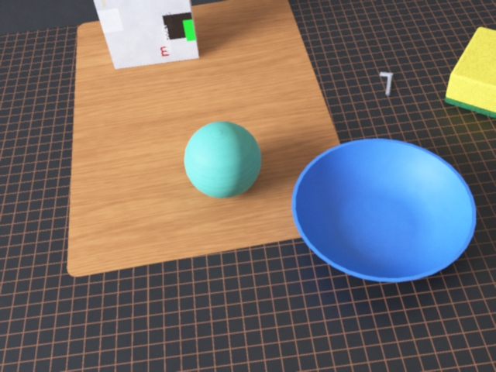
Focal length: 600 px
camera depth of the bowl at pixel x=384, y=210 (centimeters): 52
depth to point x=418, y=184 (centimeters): 53
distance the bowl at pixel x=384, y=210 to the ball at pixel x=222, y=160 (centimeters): 15
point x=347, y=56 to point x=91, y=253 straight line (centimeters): 35
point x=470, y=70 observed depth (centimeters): 58
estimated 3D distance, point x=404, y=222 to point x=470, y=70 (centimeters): 18
